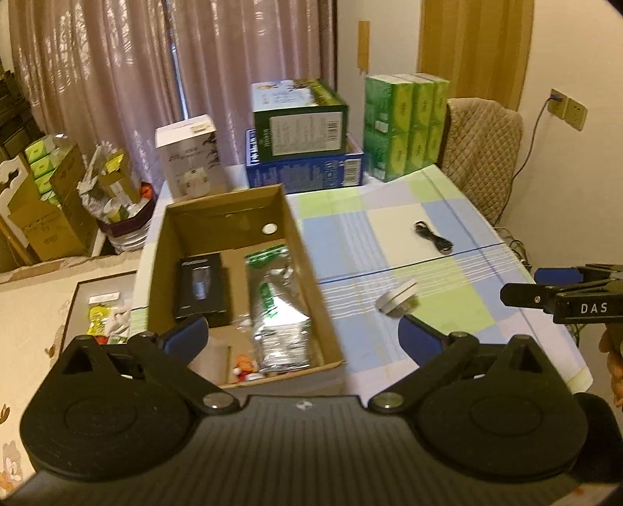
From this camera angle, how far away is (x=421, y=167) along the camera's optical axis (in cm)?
77.8

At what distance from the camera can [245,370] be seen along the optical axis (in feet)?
1.159

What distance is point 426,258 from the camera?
54.2 cm

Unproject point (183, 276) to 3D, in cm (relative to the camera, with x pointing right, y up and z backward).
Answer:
(-20.1, -5.2, -45.9)

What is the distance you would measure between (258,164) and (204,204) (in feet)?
0.637

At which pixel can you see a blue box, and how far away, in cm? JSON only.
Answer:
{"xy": [300, 175], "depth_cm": 66.5}

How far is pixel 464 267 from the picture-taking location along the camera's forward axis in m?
0.518

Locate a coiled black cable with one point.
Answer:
[434, 238]

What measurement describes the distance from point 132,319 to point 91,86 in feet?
4.851

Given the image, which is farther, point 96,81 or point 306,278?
point 96,81

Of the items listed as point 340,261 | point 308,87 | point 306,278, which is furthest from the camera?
point 308,87

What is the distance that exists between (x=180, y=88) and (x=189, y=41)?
271mm

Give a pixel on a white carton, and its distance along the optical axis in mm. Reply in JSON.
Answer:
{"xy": [191, 156], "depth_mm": 583}

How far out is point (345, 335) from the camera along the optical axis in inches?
17.07

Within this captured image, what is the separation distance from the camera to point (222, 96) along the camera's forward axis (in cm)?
138.4

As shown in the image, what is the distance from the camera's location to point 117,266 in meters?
0.893

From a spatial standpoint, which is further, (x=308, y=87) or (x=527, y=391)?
(x=308, y=87)

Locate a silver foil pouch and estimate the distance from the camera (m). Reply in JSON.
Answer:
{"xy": [278, 311], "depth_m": 0.412}

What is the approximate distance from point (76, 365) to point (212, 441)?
58mm

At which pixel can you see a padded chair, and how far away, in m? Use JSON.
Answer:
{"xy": [483, 152], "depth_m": 0.857}

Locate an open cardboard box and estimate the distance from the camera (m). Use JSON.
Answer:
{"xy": [312, 280], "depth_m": 0.368}

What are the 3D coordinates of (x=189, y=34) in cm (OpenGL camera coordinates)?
(-57.5, 107.3, -109.8)

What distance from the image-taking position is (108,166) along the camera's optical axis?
38.23 inches
